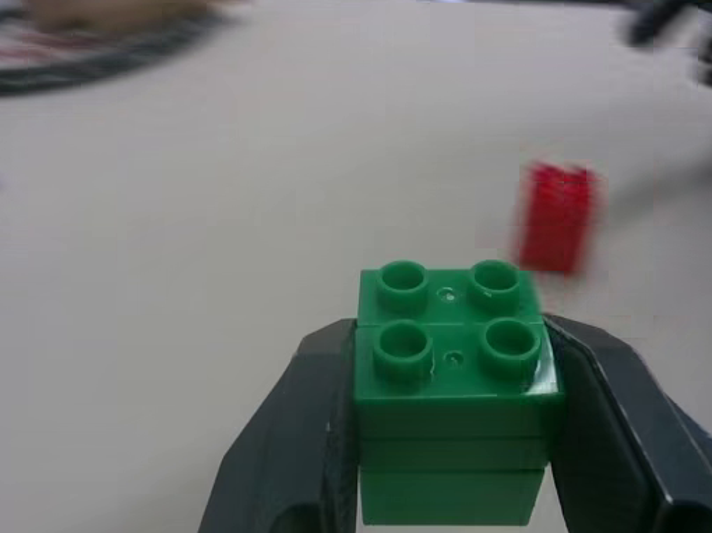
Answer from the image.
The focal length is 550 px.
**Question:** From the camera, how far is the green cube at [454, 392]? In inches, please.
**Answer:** 3 inches

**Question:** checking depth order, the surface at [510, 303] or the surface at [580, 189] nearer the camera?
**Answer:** The surface at [510, 303]

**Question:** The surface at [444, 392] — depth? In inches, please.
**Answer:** 3 inches

